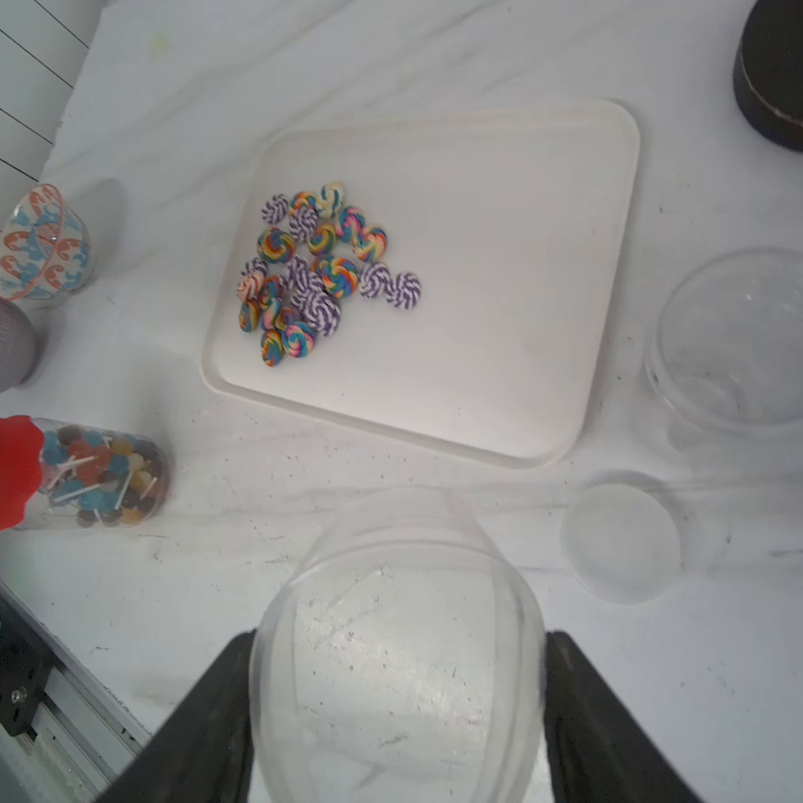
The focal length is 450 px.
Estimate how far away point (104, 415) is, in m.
0.439
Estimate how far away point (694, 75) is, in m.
0.267
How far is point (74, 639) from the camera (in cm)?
39.6
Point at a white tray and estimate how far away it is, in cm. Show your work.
Pixel: (496, 196)
Edge pixels: (381, 433), (459, 114)
Size in the image = sqrt((459 - 381)^2 + (433 - 114)^2) = 328 px
True size ≈ 22.5 cm
Depth = focal length * true size / size in the image = 450 * 22.5 / 328 = 30.9 cm
